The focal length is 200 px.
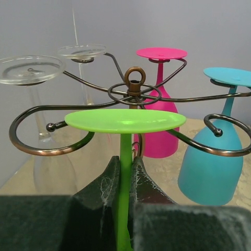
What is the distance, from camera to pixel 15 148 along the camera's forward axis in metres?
0.567

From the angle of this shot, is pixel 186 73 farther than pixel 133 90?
Yes

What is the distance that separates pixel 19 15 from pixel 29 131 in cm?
30.5

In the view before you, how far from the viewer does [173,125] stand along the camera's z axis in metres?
0.109

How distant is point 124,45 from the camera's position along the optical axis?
2.545 ft

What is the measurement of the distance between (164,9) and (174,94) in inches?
12.18

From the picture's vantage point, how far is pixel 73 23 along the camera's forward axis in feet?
2.568

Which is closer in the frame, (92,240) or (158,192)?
(92,240)

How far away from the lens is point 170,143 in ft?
1.119

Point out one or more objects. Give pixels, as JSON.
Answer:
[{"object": "wine glass rack", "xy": [135, 84]}]

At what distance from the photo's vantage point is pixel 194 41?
2.308 feet

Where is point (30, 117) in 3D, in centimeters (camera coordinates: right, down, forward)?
(-27.7, -2.4, 61.4)

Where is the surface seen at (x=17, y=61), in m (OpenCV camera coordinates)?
(-0.114, -0.067, 0.221)

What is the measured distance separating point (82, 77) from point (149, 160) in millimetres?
495

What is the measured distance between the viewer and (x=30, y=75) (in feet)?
0.662

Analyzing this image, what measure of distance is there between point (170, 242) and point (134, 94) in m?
0.191

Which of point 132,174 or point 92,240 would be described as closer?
point 92,240

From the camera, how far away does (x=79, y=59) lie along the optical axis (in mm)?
270
